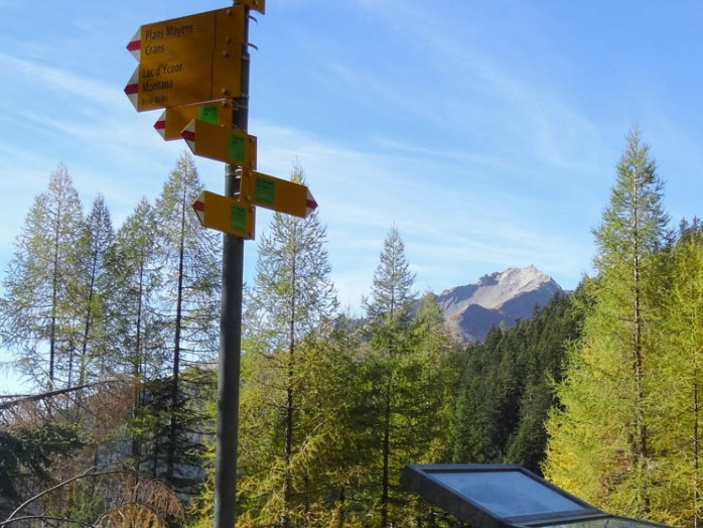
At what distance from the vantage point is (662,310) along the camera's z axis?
73.5 ft

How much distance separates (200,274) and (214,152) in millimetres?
25412

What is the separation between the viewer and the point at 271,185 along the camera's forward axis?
319 cm

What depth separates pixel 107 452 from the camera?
17.8m

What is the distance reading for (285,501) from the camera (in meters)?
24.9

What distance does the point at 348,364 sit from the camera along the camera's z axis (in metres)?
26.8

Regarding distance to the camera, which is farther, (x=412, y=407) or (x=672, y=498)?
(x=412, y=407)

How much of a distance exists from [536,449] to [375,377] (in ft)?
128

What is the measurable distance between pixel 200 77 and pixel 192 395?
24936 mm

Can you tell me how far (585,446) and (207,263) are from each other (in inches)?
490

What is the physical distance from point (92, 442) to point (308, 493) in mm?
14112

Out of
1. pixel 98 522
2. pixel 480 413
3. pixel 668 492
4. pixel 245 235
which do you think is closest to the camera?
pixel 245 235

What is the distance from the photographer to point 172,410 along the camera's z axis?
86.2ft

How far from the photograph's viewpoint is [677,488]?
1986cm

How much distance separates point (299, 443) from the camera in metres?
25.8

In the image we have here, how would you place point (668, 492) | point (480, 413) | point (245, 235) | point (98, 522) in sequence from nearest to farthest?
1. point (245, 235)
2. point (98, 522)
3. point (668, 492)
4. point (480, 413)

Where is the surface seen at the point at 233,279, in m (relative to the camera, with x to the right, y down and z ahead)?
(-0.37, 0.06, 3.01)

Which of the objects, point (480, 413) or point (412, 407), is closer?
point (412, 407)

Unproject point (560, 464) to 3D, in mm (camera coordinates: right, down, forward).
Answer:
(5540, 5316, 23645)

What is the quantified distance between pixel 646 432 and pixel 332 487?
911cm

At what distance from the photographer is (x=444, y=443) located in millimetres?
32379

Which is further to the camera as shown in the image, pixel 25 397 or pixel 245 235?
pixel 25 397

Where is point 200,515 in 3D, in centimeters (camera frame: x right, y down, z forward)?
(-336, 569, 2097)
